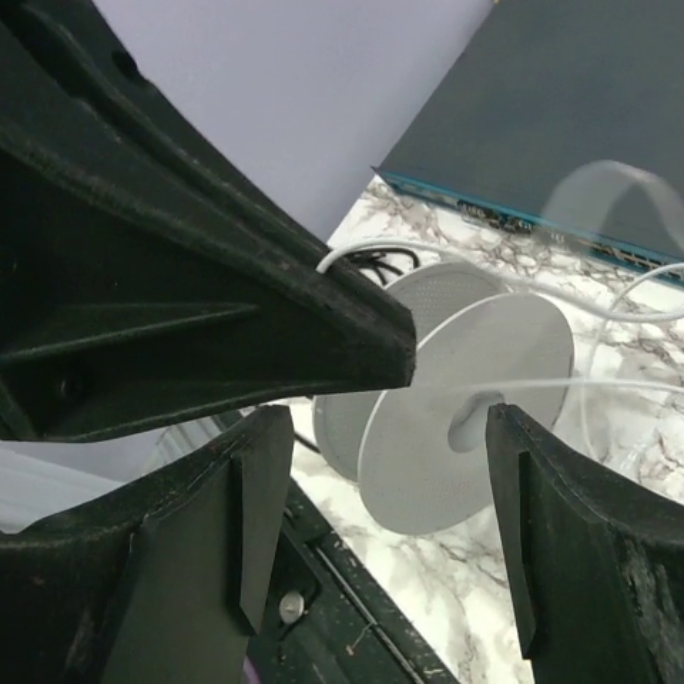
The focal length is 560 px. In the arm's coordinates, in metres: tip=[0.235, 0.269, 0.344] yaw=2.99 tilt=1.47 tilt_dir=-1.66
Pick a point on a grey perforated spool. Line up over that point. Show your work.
Grey perforated spool: pixel (438, 291)
Spot straight below the gripper: (388, 418)
Gap right in the picture ≈ -0.079 m (measured in the arm's xy plane; from this camera angle, the point appears right of the landing spot)
Gap up in the picture ≈ 0.193 m
Picture right, in the arm's axes = (cos(yaw), sin(yaw)) = (cos(2.99), sin(2.99)) = (-0.989, 0.151)
Picture up, in the arm's axes = (-sin(yaw), cos(yaw)) = (-0.151, -0.989)
Move = gap right × picture right + gap up × picture up = -0.079 × (-0.989, 0.151) + 0.193 × (-0.151, -0.989) = (0.049, -0.203) m
New position = tip + move = (0.235, 0.269) + (0.049, -0.203) = (0.284, 0.066) m
Distance to move = √(0.049² + (-0.203)²) = 0.209 m
Lined up to begin with (within 0.02 m)? 0.209 ≥ 0.02, so no
